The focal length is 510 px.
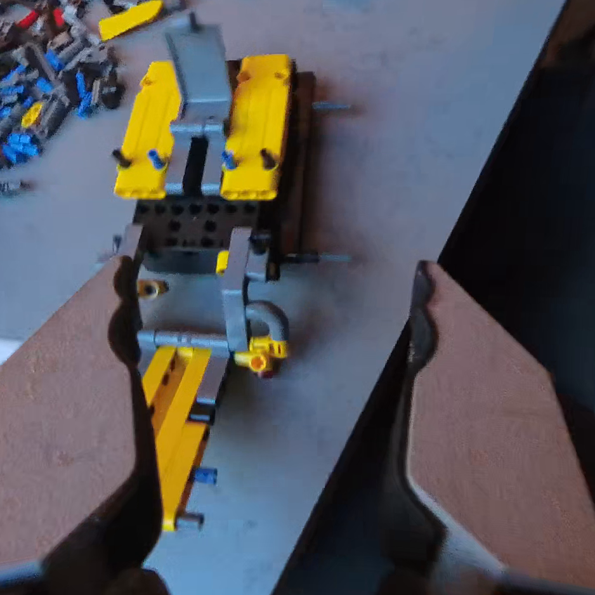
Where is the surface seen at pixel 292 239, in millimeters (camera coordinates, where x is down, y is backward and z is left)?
(-25, -220, 3)

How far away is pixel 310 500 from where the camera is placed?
7.68 inches

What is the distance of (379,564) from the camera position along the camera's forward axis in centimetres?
24.1

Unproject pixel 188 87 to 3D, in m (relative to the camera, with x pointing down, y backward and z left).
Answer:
(-0.091, -0.221, 0.048)

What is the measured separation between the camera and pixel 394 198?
9.42 inches

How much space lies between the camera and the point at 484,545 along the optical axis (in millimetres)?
65

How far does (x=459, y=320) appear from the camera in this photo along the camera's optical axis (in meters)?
0.11

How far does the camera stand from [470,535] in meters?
0.07

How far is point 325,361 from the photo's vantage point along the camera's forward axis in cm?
21.5

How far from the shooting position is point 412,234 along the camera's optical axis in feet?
0.76

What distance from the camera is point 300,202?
0.744 feet

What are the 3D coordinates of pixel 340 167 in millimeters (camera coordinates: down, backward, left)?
(-63, -249, -20)
